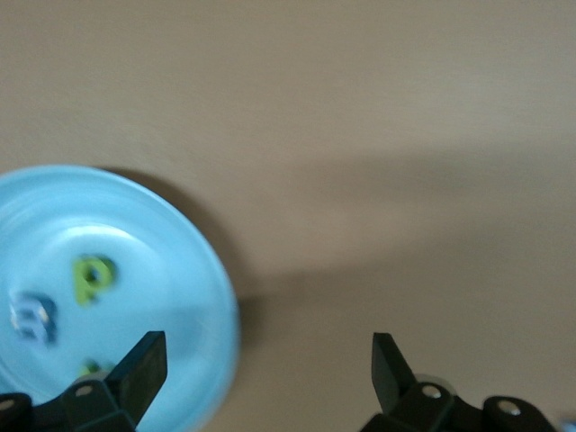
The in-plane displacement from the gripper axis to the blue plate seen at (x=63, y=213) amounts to 5.5 inches to the left and 2.4 inches up.
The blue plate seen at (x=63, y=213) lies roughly 6.6 inches from the fingertips.
